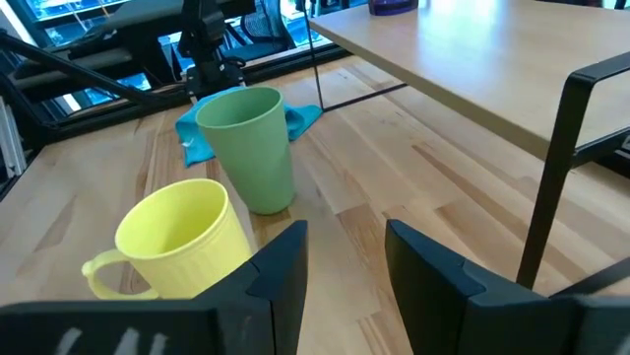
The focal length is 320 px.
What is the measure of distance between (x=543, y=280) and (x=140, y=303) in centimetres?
30.0

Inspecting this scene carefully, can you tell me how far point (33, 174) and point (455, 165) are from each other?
683mm

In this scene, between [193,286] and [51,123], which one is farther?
[51,123]

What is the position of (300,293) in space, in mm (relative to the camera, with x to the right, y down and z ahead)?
(-5, 30, 84)

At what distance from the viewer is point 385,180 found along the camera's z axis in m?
0.379

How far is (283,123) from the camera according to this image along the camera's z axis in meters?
0.317

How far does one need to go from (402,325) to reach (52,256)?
0.399 metres

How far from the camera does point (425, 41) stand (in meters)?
0.294

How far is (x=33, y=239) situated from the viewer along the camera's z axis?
1.321ft

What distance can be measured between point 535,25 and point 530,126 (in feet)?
0.625

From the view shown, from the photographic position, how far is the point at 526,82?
20.1 cm

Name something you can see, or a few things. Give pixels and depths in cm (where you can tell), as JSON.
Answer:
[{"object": "mug", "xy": [182, 242]}, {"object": "green cup", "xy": [251, 148], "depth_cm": 29.5}]

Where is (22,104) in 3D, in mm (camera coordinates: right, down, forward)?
(-573, -142, 604)

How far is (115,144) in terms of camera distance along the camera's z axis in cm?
58.9

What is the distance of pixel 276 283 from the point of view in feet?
0.207

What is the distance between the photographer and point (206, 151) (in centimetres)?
49.7

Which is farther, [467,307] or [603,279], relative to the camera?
[603,279]

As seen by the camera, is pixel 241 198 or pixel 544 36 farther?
pixel 241 198
